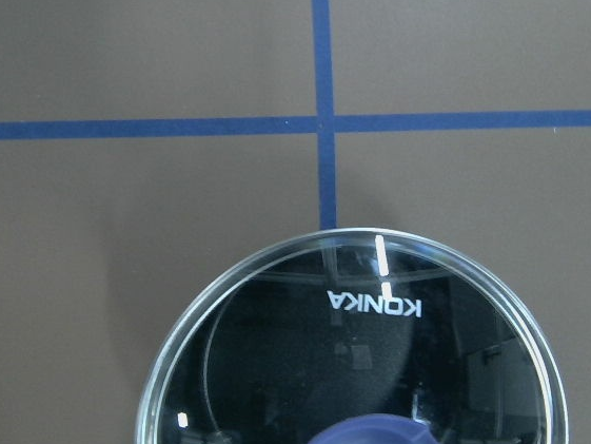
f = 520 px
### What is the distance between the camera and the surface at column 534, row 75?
0.291 metres from the camera.

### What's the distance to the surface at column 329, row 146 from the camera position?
It's roughly 0.299 metres from the lens.

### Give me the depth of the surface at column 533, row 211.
Maybe 0.294 metres.

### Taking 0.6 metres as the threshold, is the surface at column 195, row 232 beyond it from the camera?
no

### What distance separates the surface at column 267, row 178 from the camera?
Estimated at 0.301 metres.

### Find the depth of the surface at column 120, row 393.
Close to 0.309 metres.

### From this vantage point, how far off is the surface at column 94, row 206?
0.307 metres from the camera.

